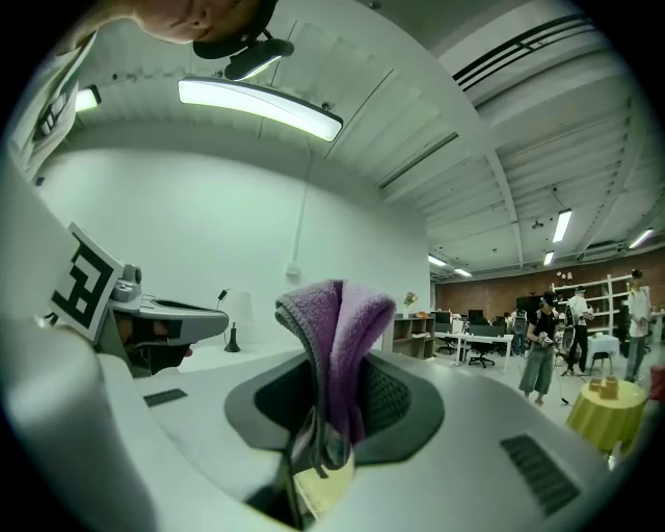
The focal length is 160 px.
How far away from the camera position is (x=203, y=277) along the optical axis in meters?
0.875

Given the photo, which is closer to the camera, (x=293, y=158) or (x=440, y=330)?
(x=293, y=158)

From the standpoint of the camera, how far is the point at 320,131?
0.874 metres

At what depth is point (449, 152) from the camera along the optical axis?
3.397 ft

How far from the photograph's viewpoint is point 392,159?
4.521 ft

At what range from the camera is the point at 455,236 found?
2.597 m

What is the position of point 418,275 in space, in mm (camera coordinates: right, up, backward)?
(1120, -110, -1900)

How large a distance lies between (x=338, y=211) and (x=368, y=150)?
0.706 meters

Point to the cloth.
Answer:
[338,344]

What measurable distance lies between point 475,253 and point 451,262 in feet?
2.460

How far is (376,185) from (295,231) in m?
1.230

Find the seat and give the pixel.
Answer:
[317, 489]

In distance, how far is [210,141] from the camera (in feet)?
3.088

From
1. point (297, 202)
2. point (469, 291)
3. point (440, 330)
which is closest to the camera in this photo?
point (297, 202)

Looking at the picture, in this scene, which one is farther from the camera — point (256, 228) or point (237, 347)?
point (256, 228)

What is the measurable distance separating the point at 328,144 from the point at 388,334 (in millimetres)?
1962

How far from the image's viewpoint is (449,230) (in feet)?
8.047

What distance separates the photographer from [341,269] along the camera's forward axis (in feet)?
4.506

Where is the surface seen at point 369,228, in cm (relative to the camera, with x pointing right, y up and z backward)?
(38.8, 41.5, -159.7)
